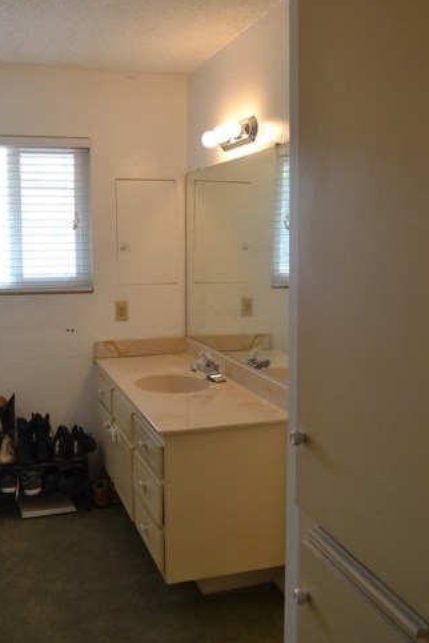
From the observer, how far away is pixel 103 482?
3311 mm

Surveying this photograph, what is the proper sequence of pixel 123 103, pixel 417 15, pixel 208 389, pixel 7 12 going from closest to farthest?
pixel 417 15
pixel 7 12
pixel 208 389
pixel 123 103

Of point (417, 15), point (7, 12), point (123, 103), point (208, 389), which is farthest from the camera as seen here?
point (123, 103)

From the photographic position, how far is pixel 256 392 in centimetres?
266

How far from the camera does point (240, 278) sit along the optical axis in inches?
112

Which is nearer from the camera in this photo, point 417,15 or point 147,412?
point 417,15

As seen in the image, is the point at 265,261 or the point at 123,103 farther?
the point at 123,103

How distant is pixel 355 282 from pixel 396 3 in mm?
466

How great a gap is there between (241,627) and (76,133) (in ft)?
8.43

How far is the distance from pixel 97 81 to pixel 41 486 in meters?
2.26

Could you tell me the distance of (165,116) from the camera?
3368 millimetres

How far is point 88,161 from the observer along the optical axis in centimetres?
329

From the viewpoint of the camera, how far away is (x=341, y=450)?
115 cm

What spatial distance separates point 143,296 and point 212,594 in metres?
1.66

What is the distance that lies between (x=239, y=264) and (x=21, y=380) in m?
1.45

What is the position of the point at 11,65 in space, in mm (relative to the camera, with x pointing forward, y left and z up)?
(3060, 1109, 1396)

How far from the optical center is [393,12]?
92 centimetres

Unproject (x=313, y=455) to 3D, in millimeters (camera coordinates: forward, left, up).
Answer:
(1260, -208, -282)

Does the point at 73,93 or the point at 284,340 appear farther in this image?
the point at 73,93

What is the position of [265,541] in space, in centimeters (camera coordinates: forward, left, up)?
(234, -20, -85)

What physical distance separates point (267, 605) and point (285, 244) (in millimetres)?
1468

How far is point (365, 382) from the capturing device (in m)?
1.06

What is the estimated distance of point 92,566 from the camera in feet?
8.78
